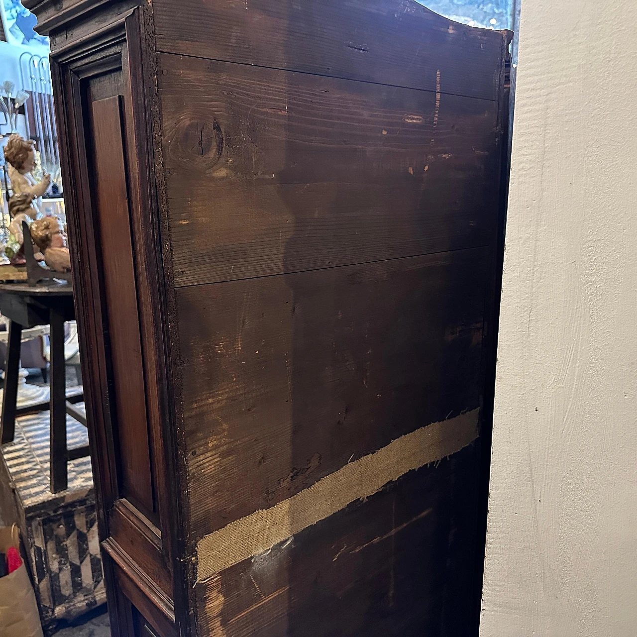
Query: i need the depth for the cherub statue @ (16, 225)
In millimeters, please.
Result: Estimated at 3090 mm.
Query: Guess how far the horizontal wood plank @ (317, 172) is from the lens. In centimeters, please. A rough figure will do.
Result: Its depth is about 197 cm.
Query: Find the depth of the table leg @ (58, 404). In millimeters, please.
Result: Estimated at 2856 mm.
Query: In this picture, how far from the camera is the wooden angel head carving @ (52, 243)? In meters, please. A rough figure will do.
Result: The camera is 2.89 m from the wooden angel head carving @ (52, 243).
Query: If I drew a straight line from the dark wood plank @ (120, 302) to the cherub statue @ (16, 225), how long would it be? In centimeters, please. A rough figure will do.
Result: About 130 cm apart.
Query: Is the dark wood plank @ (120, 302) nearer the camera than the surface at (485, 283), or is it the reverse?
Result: Going with the dark wood plank @ (120, 302).
